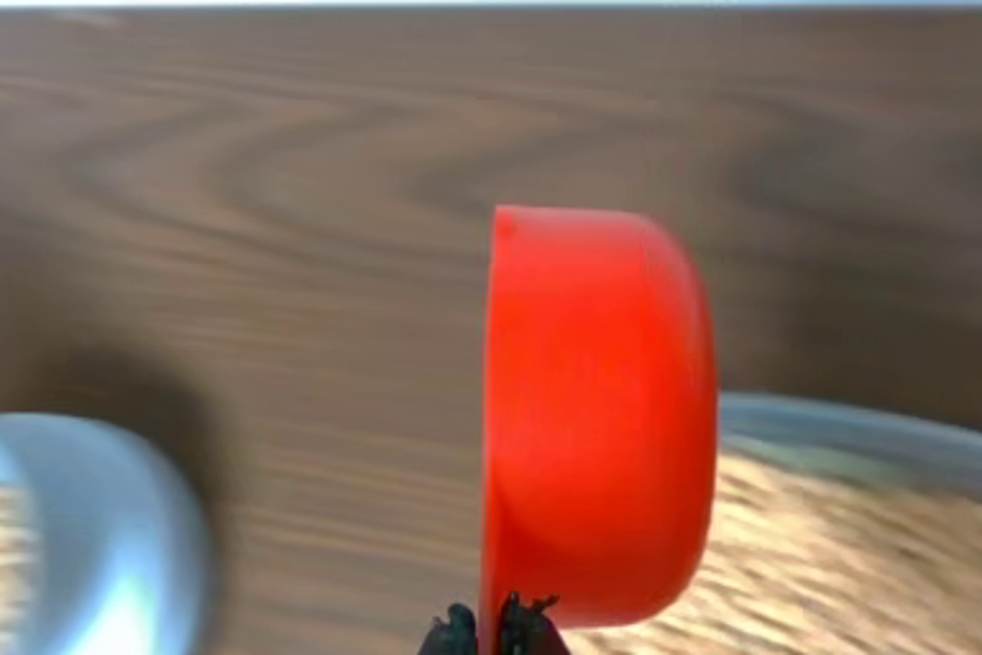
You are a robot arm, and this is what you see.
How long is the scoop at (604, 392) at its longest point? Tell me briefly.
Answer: 2.0 inches.
